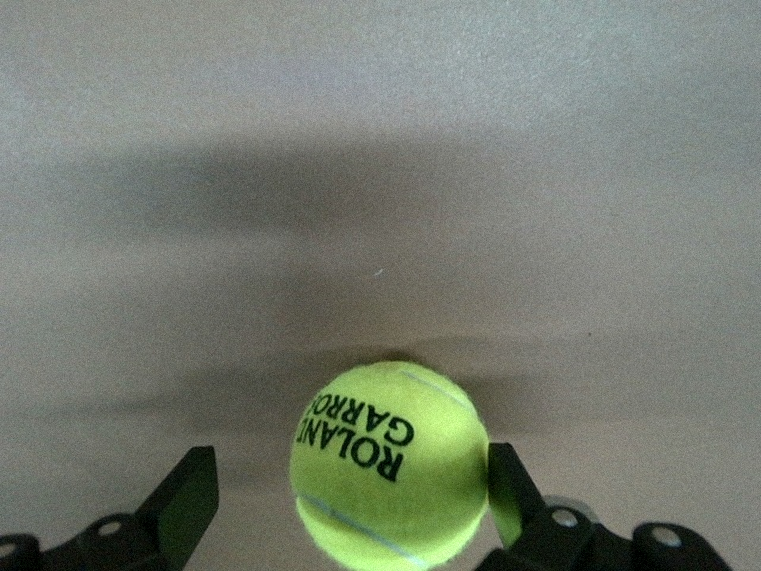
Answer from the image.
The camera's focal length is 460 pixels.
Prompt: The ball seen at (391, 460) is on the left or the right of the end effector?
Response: Right.

